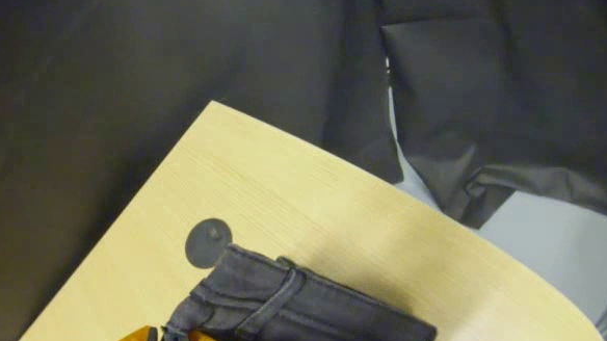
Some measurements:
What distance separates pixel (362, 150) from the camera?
876 millimeters
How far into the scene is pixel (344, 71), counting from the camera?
560 millimeters
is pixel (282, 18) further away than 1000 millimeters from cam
no
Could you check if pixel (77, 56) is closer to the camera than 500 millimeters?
yes
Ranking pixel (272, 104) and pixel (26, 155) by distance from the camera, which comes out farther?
pixel (272, 104)
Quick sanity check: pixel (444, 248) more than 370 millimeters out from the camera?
no
